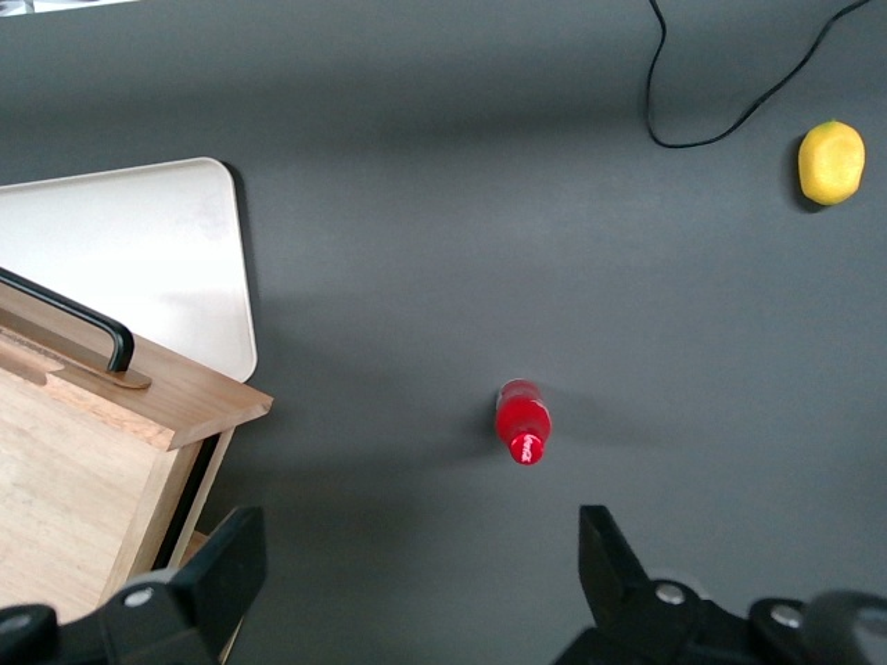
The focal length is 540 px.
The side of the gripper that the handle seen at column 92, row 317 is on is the left.
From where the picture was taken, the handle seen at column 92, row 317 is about 373 mm away.
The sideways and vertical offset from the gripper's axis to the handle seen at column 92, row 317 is 244 mm to the left and 35 mm up.
